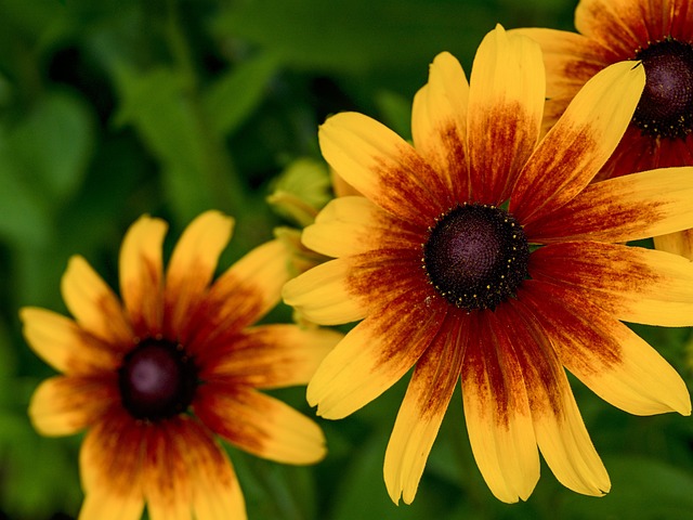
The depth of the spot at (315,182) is 282mm.
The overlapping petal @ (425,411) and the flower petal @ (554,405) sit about 22mm from each other.
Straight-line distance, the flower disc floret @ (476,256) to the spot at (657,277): 31mm.
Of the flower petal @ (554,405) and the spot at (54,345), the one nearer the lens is the flower petal @ (554,405).
